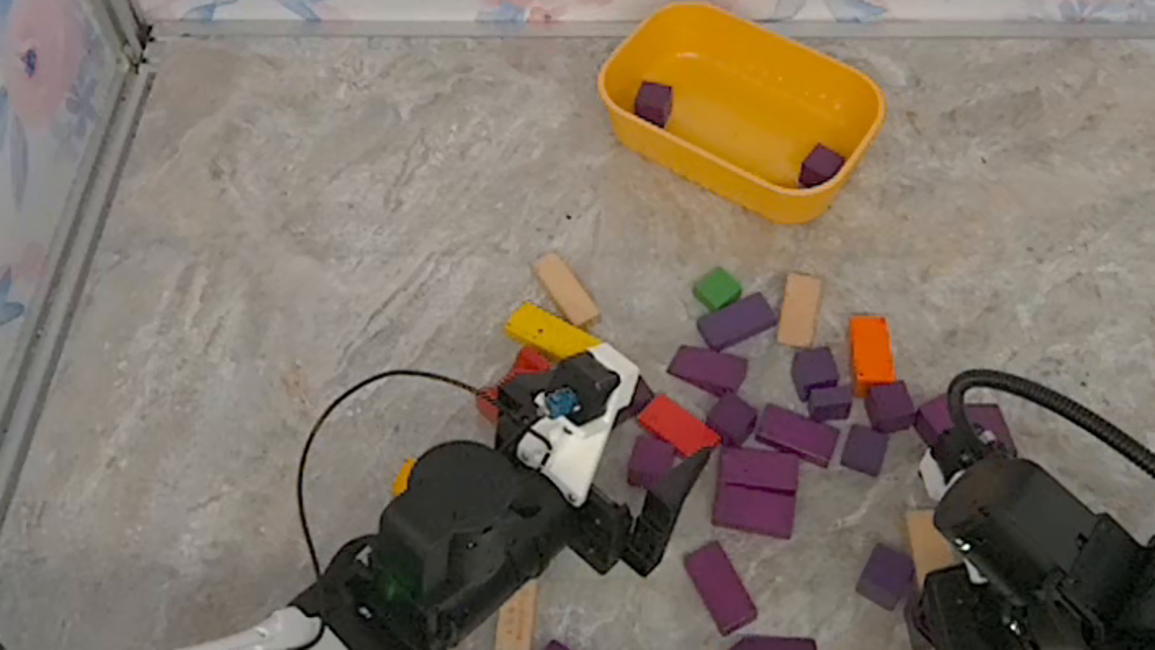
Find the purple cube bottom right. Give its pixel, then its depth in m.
(889, 575), 0.866 m
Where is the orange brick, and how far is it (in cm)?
(872, 343), 99.5 cm
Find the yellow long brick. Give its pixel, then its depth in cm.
(552, 333), 100.2 cm
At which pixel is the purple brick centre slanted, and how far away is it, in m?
(784, 431), 0.956 m
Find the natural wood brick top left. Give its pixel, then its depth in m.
(571, 298), 1.025 m
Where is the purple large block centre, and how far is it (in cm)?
(751, 492), 92.7 cm
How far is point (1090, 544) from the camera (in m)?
0.632
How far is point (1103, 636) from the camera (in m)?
0.613
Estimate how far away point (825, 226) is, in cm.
108.7
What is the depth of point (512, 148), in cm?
114.1
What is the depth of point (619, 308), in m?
1.033
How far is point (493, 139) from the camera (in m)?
1.145
